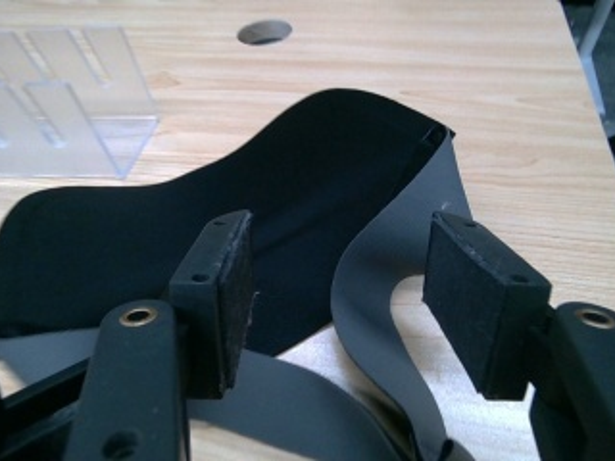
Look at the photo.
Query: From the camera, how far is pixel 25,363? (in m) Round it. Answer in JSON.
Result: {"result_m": 0.18}
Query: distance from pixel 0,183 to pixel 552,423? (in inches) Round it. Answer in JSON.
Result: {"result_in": 12}
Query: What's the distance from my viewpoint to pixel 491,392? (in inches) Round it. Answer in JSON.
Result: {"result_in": 3}
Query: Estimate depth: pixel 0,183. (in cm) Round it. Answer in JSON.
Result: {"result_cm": 27}
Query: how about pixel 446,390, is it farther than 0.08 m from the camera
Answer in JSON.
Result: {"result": true}
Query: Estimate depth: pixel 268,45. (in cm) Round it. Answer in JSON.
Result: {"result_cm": 35}
